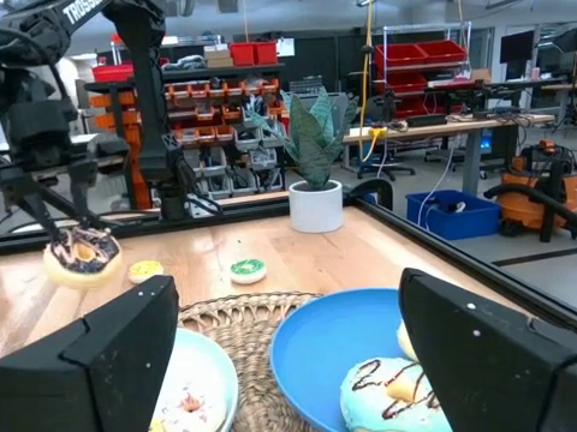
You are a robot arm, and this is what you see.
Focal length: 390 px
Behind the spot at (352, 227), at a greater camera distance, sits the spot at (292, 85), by 293 cm.
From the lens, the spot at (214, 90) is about 214 cm away.
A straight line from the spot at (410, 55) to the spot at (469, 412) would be 398 cm long.
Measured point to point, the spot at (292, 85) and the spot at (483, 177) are 186 cm apart.
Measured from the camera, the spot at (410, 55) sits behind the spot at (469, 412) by 354 cm.
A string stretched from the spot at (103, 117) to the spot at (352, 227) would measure 236 cm.
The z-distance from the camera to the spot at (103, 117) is 250 cm.
